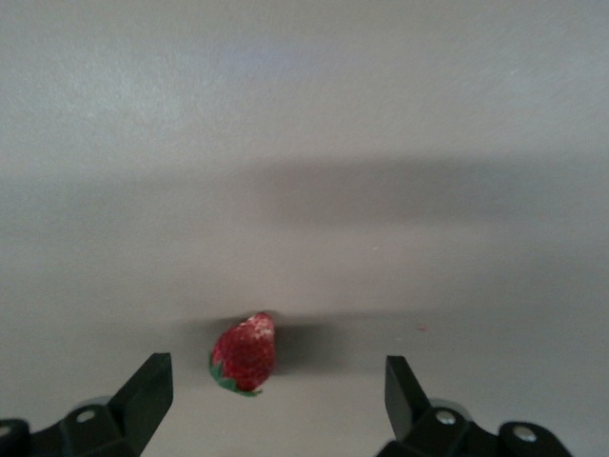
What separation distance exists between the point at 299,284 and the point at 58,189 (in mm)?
123

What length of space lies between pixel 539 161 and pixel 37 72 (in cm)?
22.8

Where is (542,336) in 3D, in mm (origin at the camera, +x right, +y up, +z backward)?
(123, -56, -190)

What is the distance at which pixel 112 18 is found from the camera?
154mm

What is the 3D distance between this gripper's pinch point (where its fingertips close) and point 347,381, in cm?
5.2

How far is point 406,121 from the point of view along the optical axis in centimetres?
16.4

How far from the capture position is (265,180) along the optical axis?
171mm

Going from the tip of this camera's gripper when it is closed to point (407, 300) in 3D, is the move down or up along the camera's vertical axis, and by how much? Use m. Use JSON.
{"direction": "up", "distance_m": 0.024}

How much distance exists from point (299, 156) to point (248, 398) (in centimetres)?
13.3

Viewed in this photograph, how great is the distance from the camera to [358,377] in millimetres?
197

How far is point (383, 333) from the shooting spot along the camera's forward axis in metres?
0.190

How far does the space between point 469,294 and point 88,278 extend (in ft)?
0.629

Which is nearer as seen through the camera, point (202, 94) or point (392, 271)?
point (202, 94)

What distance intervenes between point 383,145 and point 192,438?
0.190 m

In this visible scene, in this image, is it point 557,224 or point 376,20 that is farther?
point 557,224

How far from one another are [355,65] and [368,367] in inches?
5.89

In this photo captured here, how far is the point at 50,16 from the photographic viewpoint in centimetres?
15.4

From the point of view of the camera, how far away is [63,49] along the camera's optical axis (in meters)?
0.157

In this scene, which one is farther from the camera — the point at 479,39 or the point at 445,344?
the point at 445,344

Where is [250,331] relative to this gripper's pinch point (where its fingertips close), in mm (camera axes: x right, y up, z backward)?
(-16, 11, -13)

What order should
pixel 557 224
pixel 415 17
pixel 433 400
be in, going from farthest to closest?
pixel 433 400, pixel 557 224, pixel 415 17

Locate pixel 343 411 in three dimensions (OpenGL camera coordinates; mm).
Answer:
(20, -100, -202)

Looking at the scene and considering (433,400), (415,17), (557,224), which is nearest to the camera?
(415,17)

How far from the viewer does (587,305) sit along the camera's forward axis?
0.609ft

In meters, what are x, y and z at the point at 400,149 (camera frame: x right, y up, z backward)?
(0.042, 0.037, -0.167)

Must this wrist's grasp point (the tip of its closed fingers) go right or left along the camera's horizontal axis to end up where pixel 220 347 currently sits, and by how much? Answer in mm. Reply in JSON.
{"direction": "left", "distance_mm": 30}

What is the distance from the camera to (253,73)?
15.9 centimetres
